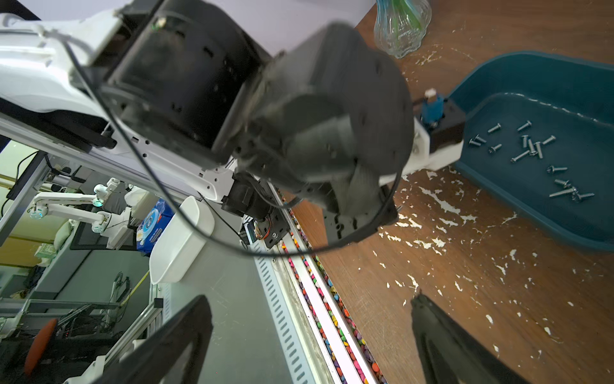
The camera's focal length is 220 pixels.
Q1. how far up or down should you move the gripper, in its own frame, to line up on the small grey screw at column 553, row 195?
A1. down: 3.8 centimeters

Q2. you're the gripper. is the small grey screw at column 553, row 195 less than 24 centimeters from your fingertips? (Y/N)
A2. N

